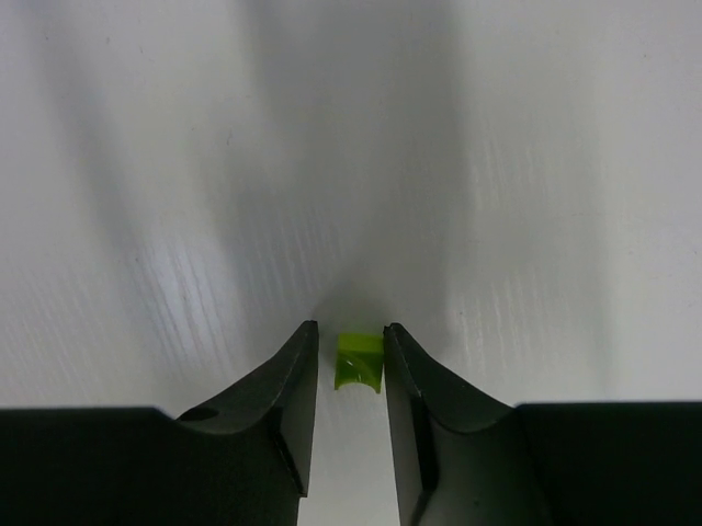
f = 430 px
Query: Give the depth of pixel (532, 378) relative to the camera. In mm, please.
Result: 155 millimeters.
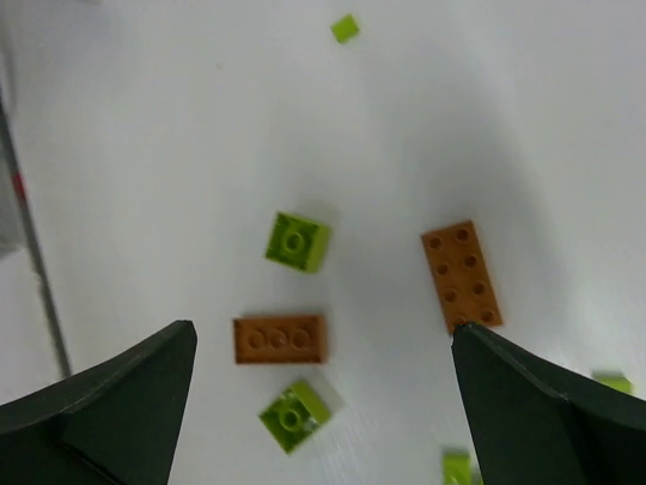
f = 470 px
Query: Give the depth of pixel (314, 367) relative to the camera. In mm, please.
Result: 306 millimeters.
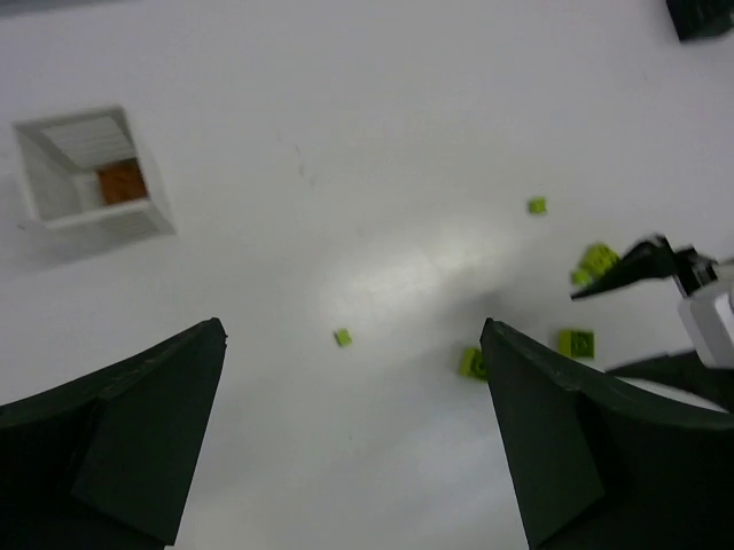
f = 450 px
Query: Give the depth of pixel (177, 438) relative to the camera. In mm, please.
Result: 114 millimeters.
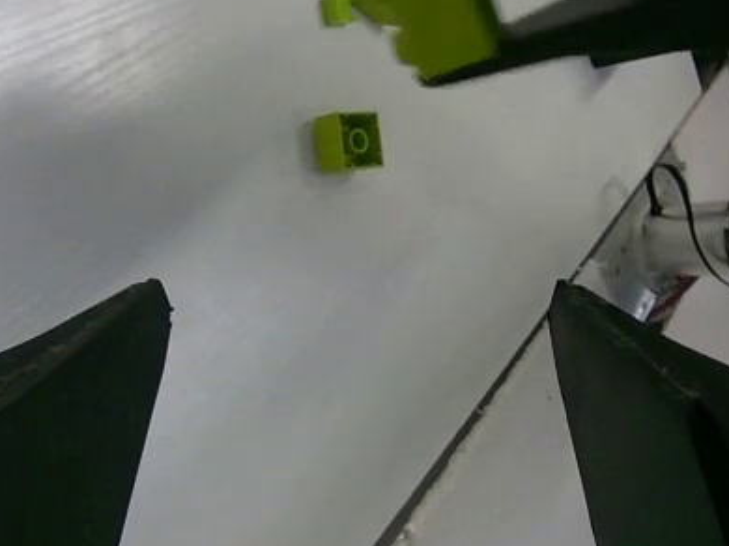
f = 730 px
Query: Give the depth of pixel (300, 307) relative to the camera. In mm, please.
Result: 395 millimeters.
